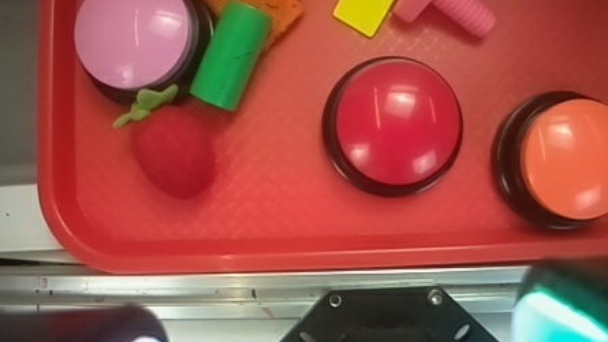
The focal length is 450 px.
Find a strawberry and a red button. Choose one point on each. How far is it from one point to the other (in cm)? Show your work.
Strawberry: pixel (174, 152), depth ≈ 24.4 cm
Red button: pixel (395, 123), depth ≈ 25.4 cm
Gap across the image ≈ 12.2 cm
Depth gap = 25.4 − 24.4 = 1.0 cm
Total distance = √(gap across the image² + depth gap²) = √(12.2² + 1.0²) = 12.2 cm
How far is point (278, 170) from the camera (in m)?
0.283
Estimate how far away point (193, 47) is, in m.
0.256
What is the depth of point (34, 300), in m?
0.286
